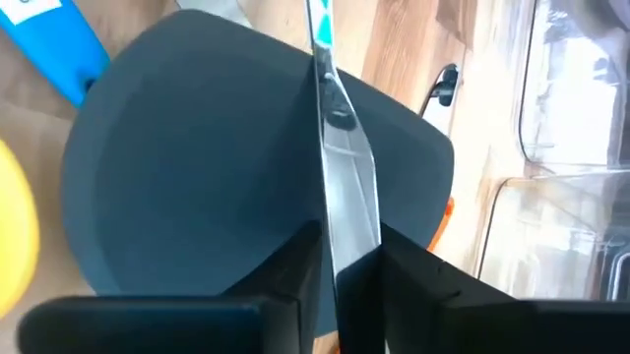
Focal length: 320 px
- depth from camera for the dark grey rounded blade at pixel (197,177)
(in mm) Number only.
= 90
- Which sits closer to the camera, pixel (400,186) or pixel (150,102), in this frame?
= pixel (150,102)
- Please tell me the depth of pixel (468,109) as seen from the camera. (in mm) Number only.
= 204
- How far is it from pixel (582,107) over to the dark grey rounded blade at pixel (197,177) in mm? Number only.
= 372
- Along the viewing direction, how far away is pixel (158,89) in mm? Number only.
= 79
